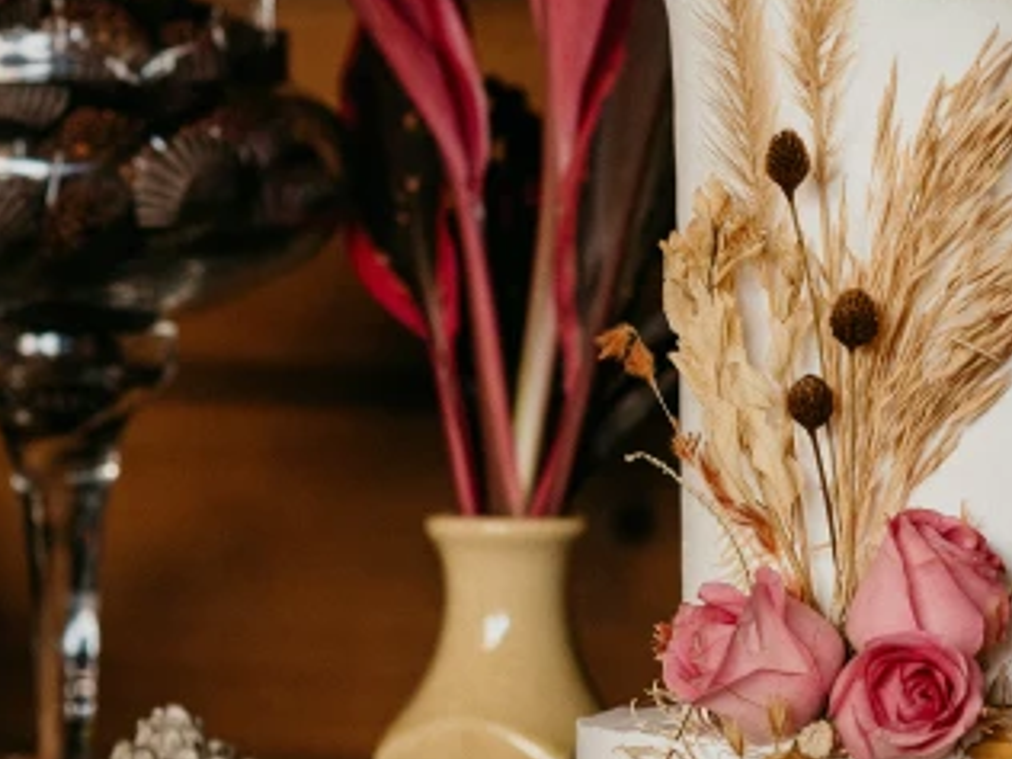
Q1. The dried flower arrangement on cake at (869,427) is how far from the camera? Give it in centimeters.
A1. It's roughly 108.7 centimeters from the lens.

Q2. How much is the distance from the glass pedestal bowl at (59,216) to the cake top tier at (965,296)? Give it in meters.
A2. About 0.299 meters apart.

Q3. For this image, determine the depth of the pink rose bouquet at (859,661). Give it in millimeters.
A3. Somewhere near 1055 millimeters.

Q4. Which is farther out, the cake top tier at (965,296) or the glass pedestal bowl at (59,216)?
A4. The glass pedestal bowl lies farther out.

